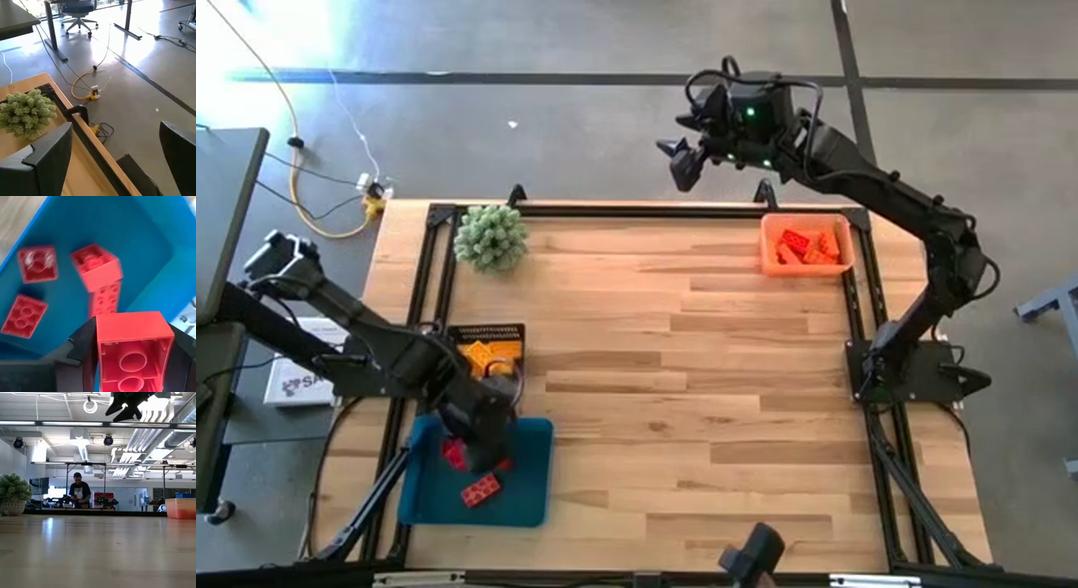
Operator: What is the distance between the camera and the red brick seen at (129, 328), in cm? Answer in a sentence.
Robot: From where the picture was taken, the red brick seen at (129, 328) is about 7.8cm away.
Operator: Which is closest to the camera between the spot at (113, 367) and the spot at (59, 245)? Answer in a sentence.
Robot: Between the spot at (59, 245) and the spot at (113, 367), the nearer to the camera turns out to be the spot at (113, 367).
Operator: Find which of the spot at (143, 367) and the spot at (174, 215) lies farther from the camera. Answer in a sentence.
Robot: From the camera's viewpoint, the farther of the spot at (143, 367) and the spot at (174, 215) is the spot at (174, 215).
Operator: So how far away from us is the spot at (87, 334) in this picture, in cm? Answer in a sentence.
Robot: By my estimate, the spot at (87, 334) is 8.0cm from the camera.
